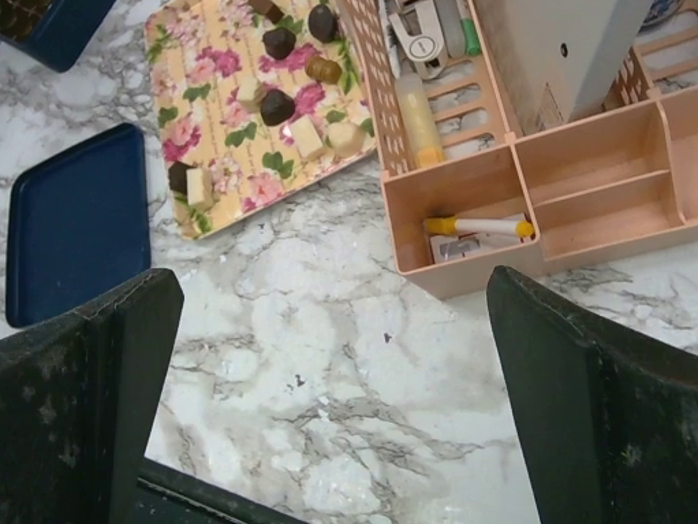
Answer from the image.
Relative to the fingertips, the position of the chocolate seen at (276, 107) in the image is higher.
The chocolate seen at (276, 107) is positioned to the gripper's left.
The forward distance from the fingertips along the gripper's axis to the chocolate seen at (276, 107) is 30.2 cm.
